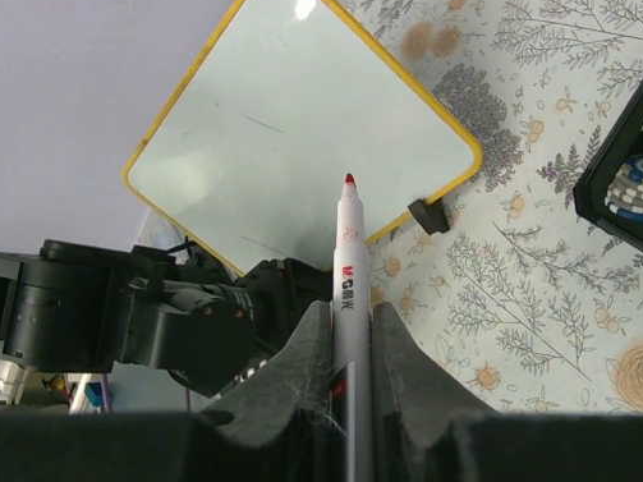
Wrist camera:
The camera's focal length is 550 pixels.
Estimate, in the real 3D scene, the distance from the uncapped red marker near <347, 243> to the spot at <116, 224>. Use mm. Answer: 921 mm
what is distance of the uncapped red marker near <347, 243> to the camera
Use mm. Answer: 158 mm
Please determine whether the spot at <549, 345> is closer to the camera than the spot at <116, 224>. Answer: yes
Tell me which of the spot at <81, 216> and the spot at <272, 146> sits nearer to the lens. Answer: the spot at <272, 146>
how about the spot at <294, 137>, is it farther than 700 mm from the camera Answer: no
